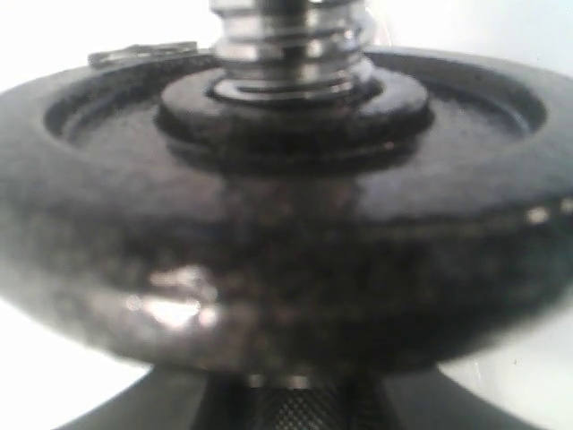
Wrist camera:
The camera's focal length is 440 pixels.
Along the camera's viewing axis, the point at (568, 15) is 227 mm out.
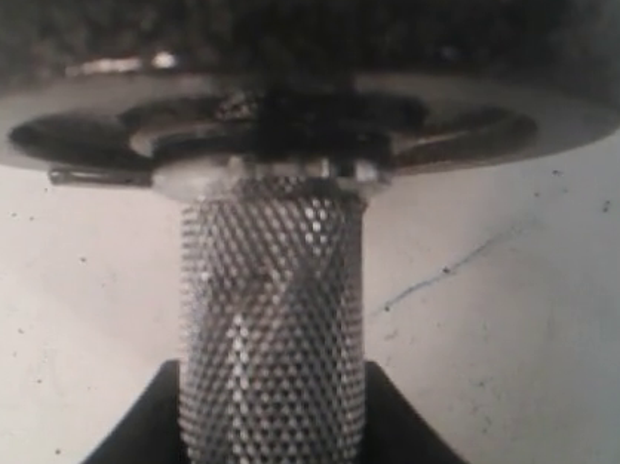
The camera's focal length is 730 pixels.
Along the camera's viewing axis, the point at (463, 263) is 163 mm out.
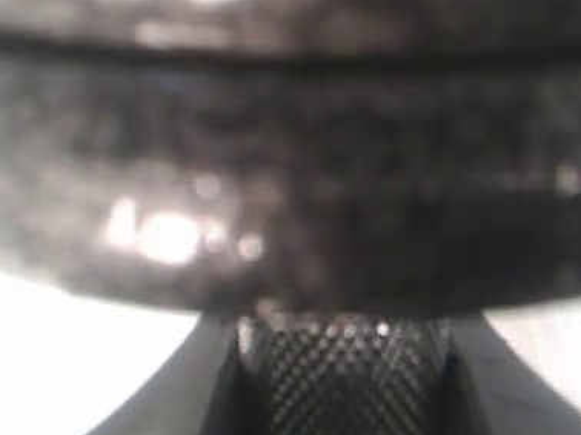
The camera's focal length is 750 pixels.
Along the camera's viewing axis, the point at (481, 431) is 76 mm out.
